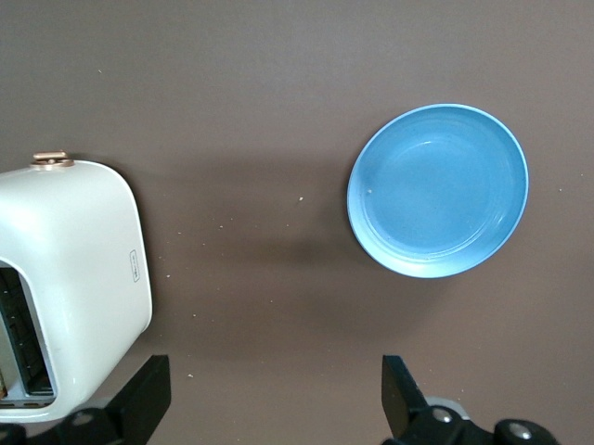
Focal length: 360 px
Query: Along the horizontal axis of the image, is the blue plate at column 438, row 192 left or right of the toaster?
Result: right
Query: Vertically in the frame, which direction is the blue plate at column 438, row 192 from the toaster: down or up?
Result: up
